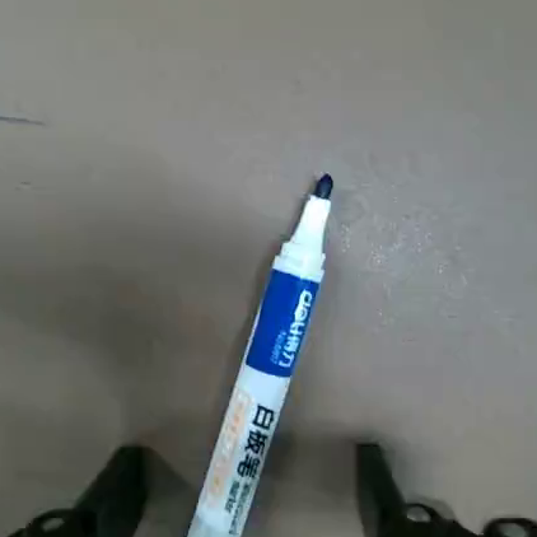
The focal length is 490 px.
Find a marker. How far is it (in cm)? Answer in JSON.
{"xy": [281, 322], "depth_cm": 13.7}
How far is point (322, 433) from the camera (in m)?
0.151
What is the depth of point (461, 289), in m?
0.151
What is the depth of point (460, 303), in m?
0.151
